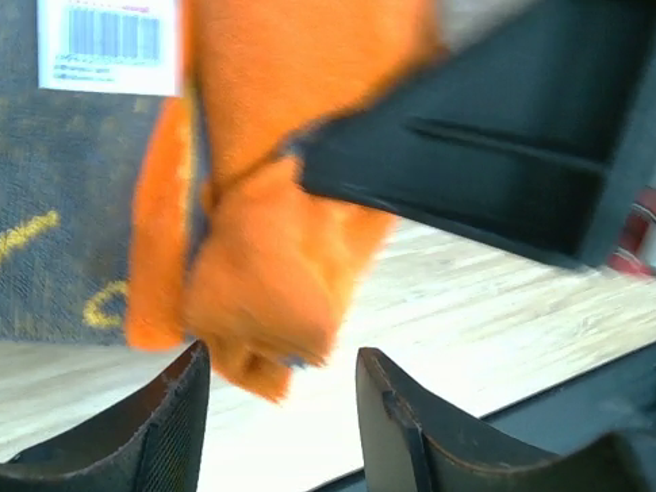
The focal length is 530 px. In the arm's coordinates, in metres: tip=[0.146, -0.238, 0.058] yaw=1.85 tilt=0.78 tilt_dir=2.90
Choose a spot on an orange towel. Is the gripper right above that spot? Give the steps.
Orange towel: at (294, 47)
Spot straight below the gripper: (273, 349)
Offset right in the image: about 0.014 m
Offset up in the image: about 0.088 m
Image right, in the arm's axes = (cos(yaw), sin(yaw)) = (cos(1.85), sin(1.85)) = (-0.276, 0.961)
Image up, in the arm's axes = (-sin(yaw), cos(yaw)) = (-0.961, -0.276)
Move = offset right * image right + offset up * image up = 0.014 * (-0.276, 0.961) + 0.088 * (-0.961, -0.276) = (-0.088, -0.011) m
Target = tip + move = (0.146, -0.238) + (-0.088, -0.011) = (0.058, -0.249) m
Distance to move = sqrt((-0.088)^2 + (-0.011)^2) = 0.089 m
Lined up (within 0.02 m)? 0.089 >= 0.02, so no
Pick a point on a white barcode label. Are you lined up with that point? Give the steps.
White barcode label: at (107, 20)
Spot straight below the gripper: (273, 349)
Offset right in the image: about -0.036 m
Offset up in the image: about 0.093 m
Image right, in the arm's axes = (cos(yaw), sin(yaw)) = (cos(1.85), sin(1.85)) = (-0.276, 0.961)
Image up, in the arm's axes = (-sin(yaw), cos(yaw)) = (-0.961, -0.276)
Move = offset right * image right + offset up * image up = -0.036 * (-0.276, 0.961) + 0.093 * (-0.961, -0.276) = (-0.079, -0.060) m
Target = tip + move = (0.146, -0.238) + (-0.079, -0.060) = (0.067, -0.298) m
Distance to move = sqrt((-0.079)^2 + (-0.060)^2) = 0.099 m
Lined up (within 0.02 m)? 0.099 >= 0.02, so no
